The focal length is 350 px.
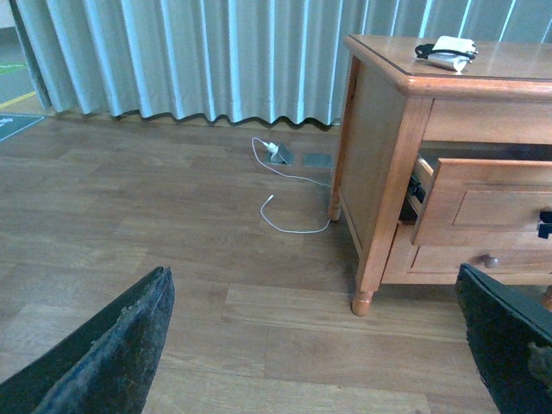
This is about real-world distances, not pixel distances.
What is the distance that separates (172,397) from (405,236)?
0.494m

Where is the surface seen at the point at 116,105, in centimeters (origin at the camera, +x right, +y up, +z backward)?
(-76.2, 50.9, -163.9)

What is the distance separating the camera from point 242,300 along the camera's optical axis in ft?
2.569

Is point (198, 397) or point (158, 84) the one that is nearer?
point (198, 397)

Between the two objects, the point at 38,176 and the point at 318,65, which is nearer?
the point at 38,176

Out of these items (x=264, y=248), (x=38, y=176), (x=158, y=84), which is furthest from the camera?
(x=158, y=84)

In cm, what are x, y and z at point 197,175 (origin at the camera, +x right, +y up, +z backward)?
(-28.8, 13.3, -126.2)

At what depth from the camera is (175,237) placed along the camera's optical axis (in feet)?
3.156

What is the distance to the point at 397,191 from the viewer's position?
547 mm

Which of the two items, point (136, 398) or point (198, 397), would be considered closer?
point (136, 398)

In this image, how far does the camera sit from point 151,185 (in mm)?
1191

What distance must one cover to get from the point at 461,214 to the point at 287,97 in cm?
121.9

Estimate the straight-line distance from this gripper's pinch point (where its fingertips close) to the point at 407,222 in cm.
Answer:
52.9

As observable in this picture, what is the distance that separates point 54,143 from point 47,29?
0.502 metres

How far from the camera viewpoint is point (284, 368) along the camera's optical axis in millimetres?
646

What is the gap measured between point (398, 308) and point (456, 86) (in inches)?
19.79

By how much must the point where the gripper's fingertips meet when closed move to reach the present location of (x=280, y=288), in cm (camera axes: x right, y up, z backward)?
(0.3, -16.1, -71.5)

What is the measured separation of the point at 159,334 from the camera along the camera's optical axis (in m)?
0.091

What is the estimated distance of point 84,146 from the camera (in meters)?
1.439

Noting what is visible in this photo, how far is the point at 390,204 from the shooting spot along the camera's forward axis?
0.563 meters

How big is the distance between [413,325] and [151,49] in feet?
4.869

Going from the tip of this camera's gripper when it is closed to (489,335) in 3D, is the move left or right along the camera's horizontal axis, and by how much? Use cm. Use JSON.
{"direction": "right", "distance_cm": 4.3}

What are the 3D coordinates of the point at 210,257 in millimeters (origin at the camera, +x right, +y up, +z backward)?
(-170, -120, -903)

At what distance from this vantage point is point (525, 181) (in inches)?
20.62

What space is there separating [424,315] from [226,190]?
0.722 metres

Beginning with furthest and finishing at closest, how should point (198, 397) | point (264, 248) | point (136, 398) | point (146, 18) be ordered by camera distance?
point (146, 18) → point (264, 248) → point (198, 397) → point (136, 398)

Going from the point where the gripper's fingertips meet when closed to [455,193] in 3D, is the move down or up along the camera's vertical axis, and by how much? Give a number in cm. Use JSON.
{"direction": "up", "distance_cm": 4.9}
